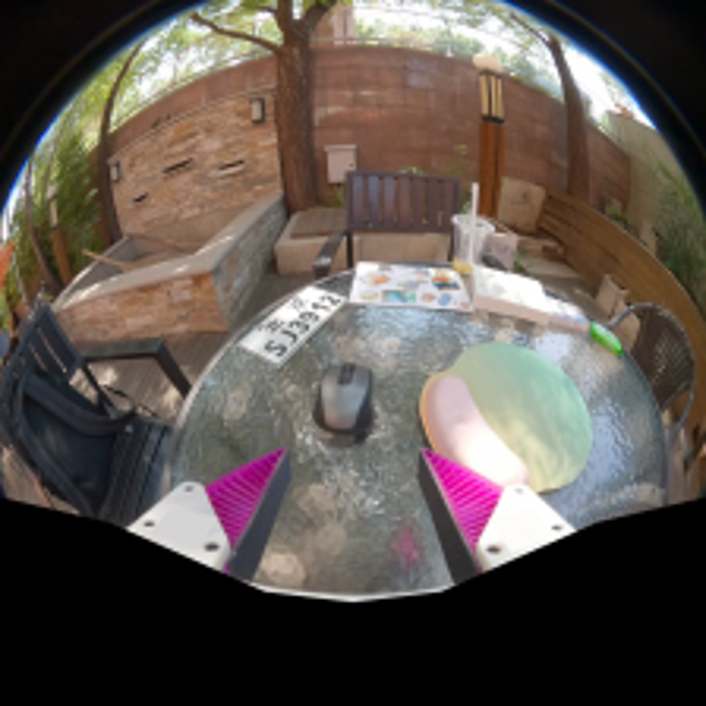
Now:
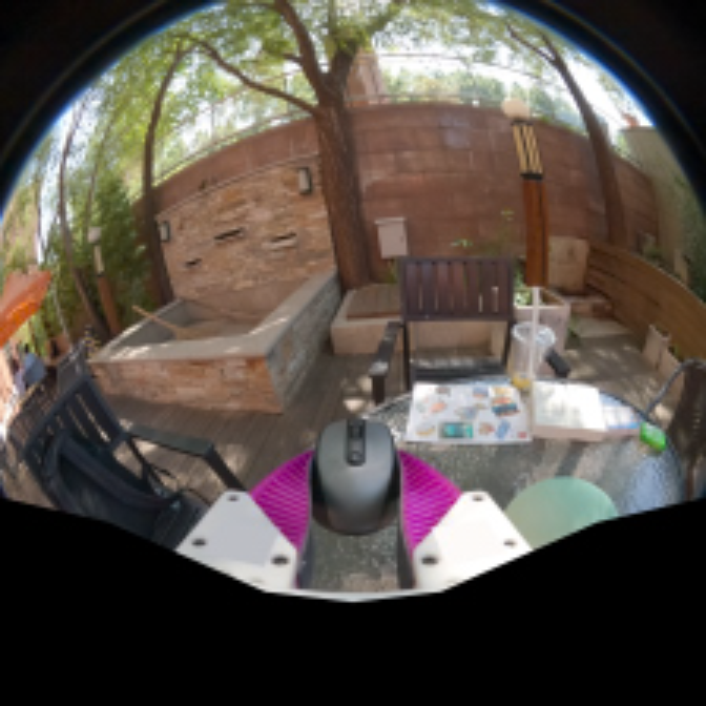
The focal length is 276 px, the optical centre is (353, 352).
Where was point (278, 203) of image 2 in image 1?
[230, 132]
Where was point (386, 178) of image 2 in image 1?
[341, 110]
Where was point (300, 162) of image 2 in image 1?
[256, 94]
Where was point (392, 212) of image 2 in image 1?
[343, 140]
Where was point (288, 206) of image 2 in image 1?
[239, 135]
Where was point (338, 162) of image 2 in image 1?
[294, 93]
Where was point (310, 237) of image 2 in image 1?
[258, 164]
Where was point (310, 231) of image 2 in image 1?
[259, 158]
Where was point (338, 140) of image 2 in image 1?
[297, 74]
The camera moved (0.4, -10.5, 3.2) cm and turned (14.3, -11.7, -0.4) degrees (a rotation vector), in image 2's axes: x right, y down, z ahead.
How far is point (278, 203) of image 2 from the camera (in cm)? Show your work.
Same point in image 1: (230, 132)
Lens distortion: too large to triangulate
Depth by eye ≈ 275.9 cm
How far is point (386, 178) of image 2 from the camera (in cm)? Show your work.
Same point in image 1: (341, 110)
Lens distortion: too large to triangulate
Depth by eye ≈ 268.0 cm
